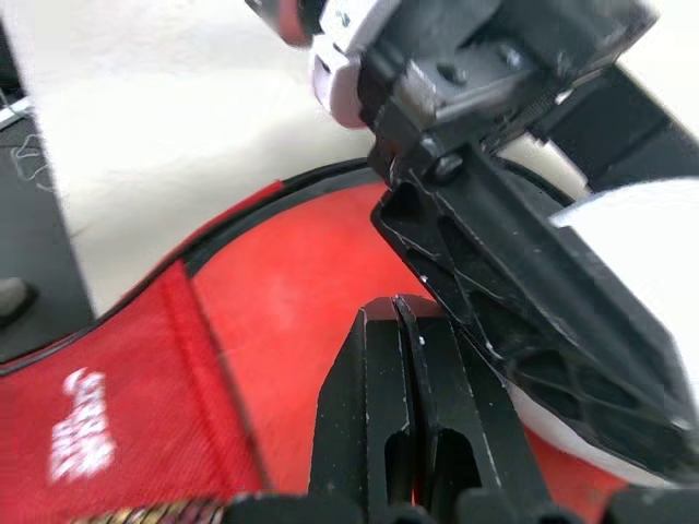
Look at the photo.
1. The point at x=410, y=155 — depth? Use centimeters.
Approximately 8.4cm.
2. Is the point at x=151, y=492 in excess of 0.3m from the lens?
No.
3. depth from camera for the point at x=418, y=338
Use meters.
Approximately 0.075m.
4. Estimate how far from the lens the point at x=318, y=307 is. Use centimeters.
Approximately 15.5cm.
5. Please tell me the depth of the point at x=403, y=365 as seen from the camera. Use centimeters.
Approximately 7.0cm.
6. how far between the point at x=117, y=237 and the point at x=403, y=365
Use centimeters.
Approximately 15.8cm.
